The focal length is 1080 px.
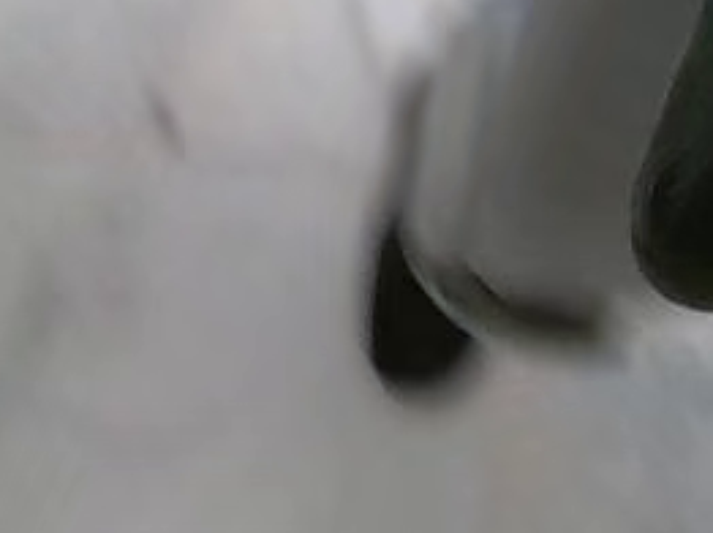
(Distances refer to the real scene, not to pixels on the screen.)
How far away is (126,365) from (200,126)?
0.139m

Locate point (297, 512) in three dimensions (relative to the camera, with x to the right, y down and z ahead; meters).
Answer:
(-0.032, 0.134, 0.583)

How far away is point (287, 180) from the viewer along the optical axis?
604 mm

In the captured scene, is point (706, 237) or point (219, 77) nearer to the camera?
point (706, 237)

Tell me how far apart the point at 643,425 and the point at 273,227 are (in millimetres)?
230

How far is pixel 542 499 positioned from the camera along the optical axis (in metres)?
0.592

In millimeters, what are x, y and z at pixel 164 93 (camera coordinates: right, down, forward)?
(-107, -96, 605)

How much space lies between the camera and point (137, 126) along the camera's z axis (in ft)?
1.978

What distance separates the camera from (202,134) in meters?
0.604

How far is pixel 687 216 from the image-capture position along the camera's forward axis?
9.5 cm

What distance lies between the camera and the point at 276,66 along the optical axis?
0.610m

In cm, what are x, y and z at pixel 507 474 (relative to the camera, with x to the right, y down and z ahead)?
(8.2, 11.4, 59.2)

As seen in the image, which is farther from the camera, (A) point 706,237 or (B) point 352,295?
(B) point 352,295

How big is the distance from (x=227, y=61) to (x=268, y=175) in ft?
0.222

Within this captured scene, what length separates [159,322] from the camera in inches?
23.31

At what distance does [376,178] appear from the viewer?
1.993 feet

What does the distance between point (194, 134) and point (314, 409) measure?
0.544 ft

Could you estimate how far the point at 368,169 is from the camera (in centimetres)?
60.7

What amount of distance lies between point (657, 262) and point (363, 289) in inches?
19.56

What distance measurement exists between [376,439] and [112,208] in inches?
7.63
